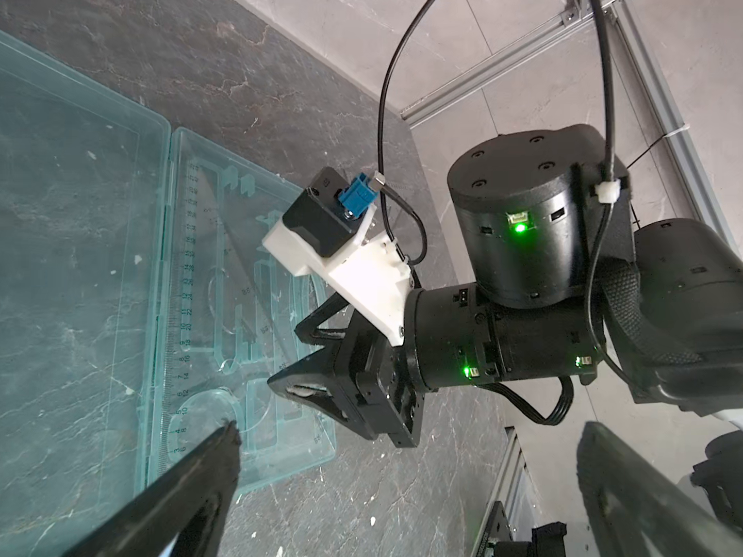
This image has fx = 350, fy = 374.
What's the z-distance of the ruler at <189, 289> from the camera? Reply in plain English.
Answer: Roughly 25.1 centimetres from the viewpoint.
With respect to the gripper, is the ruler at <189, 289> located on the left or on the right? Reply in plain English.
Answer: left
How far is the lid at <22, 197> beyond where the jaws currently end, along the gripper axis? Reply in plain English.
Answer: Looks like 11.9 centimetres.
Should you shift left or right to be lined up with the lid at <22, 197>? Reply in plain English.
Answer: left
